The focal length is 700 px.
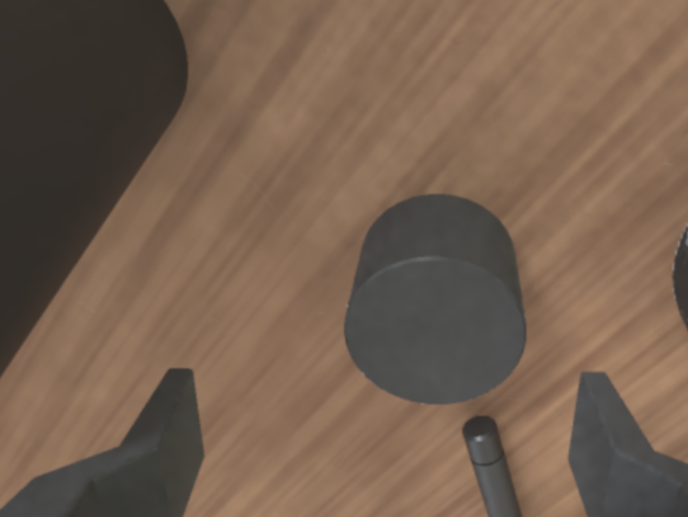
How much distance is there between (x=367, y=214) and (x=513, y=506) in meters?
0.112

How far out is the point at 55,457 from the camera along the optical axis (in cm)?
25.8

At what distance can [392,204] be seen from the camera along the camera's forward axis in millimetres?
189

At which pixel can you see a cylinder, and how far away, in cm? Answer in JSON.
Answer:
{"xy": [437, 302], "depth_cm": 16.1}

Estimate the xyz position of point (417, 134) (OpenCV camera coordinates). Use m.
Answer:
(0.019, -0.032, 0.178)

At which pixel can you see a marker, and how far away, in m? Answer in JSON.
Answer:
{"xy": [493, 475], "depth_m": 0.219}

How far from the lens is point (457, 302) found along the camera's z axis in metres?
0.161

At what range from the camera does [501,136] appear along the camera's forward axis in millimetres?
175

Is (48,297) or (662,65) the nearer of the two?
(48,297)

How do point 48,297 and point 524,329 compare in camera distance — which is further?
point 524,329

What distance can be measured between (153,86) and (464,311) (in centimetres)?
8.4

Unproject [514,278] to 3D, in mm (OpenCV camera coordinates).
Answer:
(41, 5, 166)

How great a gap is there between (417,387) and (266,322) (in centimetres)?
6.0

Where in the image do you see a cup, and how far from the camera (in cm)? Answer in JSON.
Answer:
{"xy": [31, 141], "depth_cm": 10.0}

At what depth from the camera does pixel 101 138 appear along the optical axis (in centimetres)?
12.2

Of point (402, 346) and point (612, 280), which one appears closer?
point (402, 346)

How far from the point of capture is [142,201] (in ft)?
0.654

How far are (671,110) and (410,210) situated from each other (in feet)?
0.223

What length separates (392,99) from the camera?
174mm

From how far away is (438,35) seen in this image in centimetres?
16.5
